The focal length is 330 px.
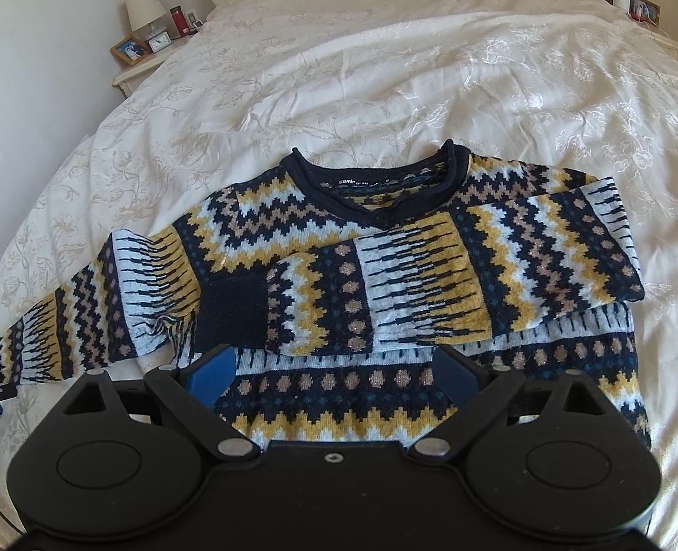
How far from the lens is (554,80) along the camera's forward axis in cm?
39.3

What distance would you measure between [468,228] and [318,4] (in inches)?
38.08

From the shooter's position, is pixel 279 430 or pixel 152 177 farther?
pixel 152 177

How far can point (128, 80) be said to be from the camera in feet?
3.98

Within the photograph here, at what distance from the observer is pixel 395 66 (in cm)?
45.0

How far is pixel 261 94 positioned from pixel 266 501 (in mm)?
562

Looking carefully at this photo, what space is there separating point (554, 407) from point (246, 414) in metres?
0.21

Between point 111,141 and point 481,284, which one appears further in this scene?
point 111,141

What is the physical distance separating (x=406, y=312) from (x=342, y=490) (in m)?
0.20

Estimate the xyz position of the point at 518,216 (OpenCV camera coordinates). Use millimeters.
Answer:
(159, -52, 263)

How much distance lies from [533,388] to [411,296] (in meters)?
0.17

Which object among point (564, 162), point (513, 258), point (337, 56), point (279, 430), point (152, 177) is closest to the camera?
point (279, 430)

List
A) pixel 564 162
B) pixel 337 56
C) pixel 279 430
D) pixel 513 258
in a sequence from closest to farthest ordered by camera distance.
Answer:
1. pixel 279 430
2. pixel 513 258
3. pixel 564 162
4. pixel 337 56

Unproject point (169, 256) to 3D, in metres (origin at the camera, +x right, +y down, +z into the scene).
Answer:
(-0.178, -0.020, 0.320)

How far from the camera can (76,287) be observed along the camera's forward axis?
0.30 m

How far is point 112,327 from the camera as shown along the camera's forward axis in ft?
0.85

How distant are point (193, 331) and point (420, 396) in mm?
192

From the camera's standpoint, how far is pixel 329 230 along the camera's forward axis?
11.65 inches

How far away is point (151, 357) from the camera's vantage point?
0.865 ft

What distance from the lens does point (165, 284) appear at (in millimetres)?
299

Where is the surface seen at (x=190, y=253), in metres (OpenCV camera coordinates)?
(-0.150, -0.022, 0.314)

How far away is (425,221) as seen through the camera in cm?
27.7

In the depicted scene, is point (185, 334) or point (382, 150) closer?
point (185, 334)
